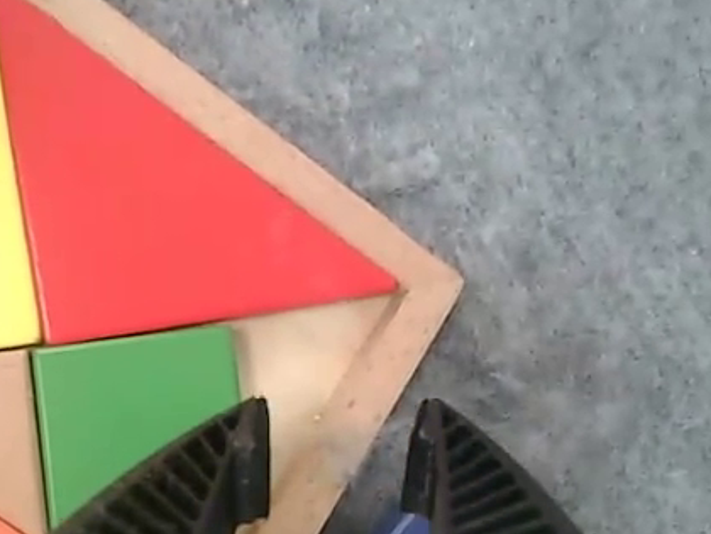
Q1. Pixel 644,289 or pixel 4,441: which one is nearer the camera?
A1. Pixel 4,441

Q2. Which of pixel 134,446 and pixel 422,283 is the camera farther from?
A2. Pixel 422,283

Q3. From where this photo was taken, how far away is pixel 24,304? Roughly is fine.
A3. Roughly 13 cm

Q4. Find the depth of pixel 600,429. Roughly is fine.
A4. Roughly 18 cm

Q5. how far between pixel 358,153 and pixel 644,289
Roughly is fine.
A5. Roughly 8 cm

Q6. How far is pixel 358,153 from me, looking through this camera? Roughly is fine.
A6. Roughly 17 cm

